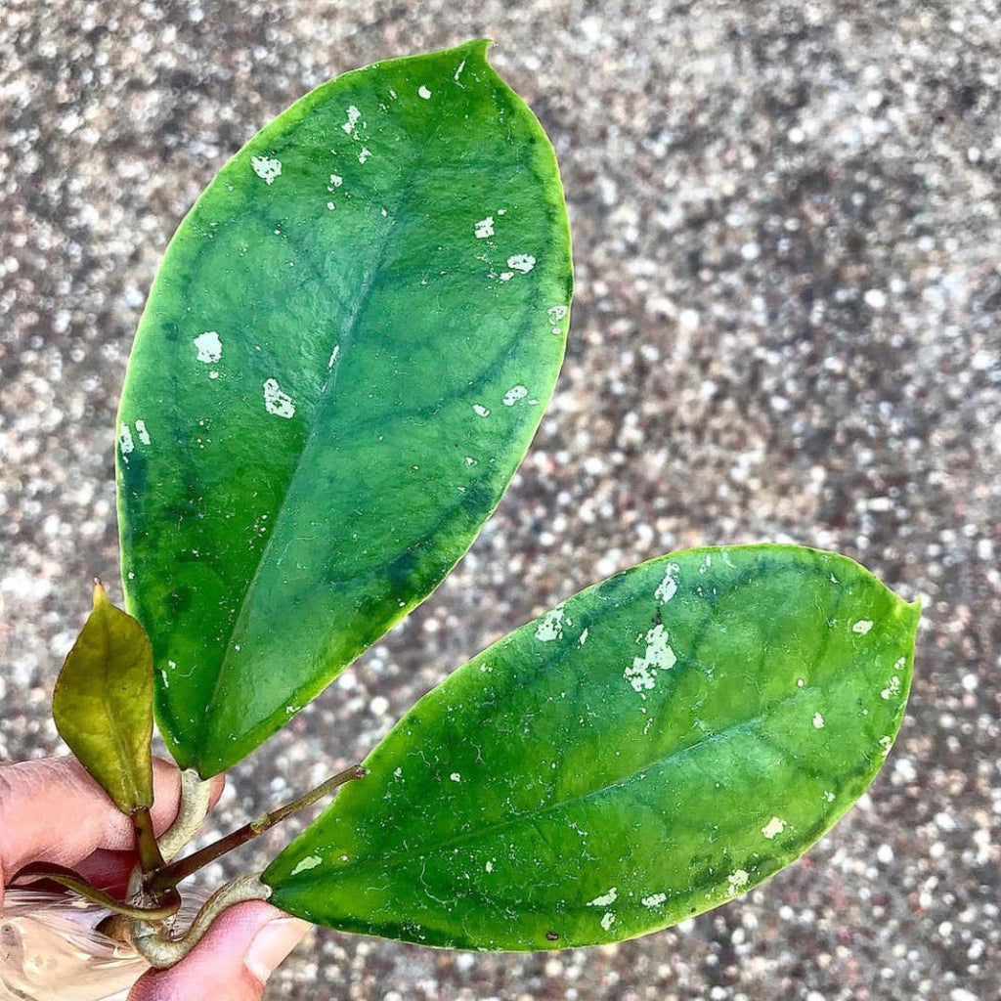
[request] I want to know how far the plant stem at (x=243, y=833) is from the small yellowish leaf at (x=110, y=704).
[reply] about 38 mm
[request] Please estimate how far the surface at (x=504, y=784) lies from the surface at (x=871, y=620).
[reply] about 68 mm
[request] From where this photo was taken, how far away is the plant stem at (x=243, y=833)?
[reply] about 279 mm
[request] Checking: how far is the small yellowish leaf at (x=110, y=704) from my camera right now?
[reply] about 256 mm
